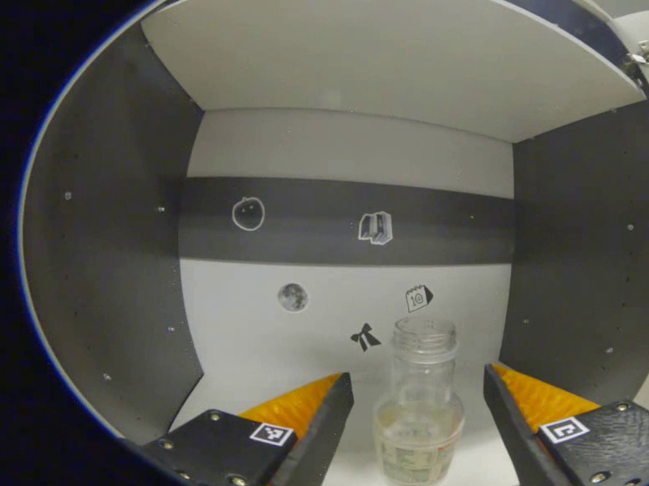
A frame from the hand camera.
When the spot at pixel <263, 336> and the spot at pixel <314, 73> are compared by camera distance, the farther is the spot at pixel <263, 336>.
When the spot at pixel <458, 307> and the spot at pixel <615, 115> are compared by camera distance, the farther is the spot at pixel <458, 307>.
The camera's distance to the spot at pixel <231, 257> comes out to 340 mm.
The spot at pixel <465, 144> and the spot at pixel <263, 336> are 423 mm apart.
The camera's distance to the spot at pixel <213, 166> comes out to 333 mm.
